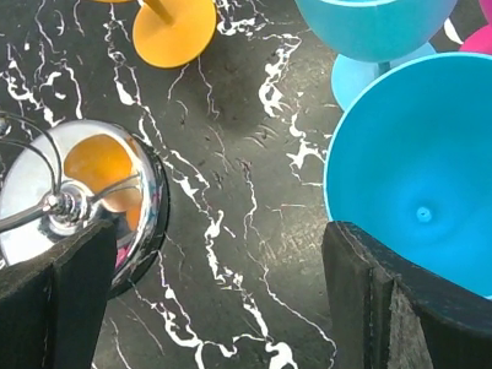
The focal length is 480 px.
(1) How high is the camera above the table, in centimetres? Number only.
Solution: 32.9
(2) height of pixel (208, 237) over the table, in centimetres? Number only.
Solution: 0.0
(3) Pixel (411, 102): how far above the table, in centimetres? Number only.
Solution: 13.1
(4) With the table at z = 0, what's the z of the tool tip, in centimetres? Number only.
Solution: 18.9
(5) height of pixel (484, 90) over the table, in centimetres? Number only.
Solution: 14.2
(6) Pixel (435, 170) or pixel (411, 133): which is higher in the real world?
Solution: pixel (411, 133)
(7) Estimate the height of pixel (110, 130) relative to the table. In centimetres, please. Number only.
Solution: 1.8
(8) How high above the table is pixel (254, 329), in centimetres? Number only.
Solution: 0.0
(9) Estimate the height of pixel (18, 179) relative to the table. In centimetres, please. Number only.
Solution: 2.2
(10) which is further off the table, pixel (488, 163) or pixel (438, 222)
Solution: pixel (488, 163)
